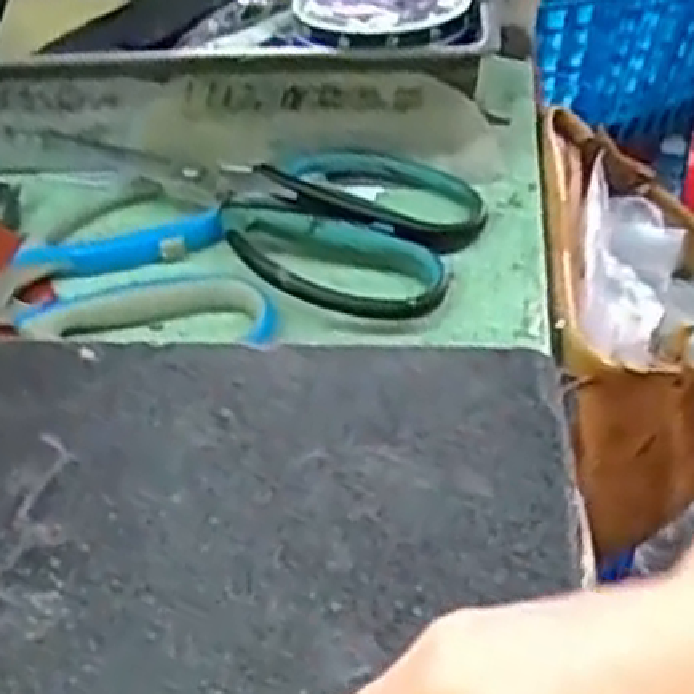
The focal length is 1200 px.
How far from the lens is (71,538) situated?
13.87 inches

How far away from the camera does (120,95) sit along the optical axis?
502 millimetres

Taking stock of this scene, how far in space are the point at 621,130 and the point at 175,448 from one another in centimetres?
49.0

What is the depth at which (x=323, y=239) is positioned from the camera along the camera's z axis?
474 mm

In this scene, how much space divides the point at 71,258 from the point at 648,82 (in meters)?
0.42

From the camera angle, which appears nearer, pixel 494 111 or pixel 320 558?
pixel 320 558

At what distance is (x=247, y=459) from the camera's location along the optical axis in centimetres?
37.3

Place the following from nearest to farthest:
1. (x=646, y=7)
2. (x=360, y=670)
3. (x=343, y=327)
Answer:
1. (x=360, y=670)
2. (x=343, y=327)
3. (x=646, y=7)

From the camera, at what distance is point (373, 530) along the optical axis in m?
0.35

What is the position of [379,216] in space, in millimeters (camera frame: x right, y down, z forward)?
(13, -52, 480)

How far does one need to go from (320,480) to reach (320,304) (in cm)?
10.2

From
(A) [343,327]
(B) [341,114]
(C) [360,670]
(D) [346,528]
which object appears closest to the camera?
(C) [360,670]

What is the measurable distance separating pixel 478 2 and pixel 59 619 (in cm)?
30.9

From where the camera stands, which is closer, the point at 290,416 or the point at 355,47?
the point at 290,416

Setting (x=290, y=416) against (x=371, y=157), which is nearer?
(x=290, y=416)

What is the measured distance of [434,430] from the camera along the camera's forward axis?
378 millimetres

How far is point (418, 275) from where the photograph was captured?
1.533ft

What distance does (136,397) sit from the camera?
1.294 feet

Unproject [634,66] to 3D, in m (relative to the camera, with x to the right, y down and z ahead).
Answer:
(0.171, -0.167, 0.731)

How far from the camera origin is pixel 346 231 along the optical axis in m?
0.47

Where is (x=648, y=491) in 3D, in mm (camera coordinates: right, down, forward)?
(127, 61, 509)

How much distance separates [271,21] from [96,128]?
8.9cm

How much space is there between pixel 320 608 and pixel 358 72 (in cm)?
24.1
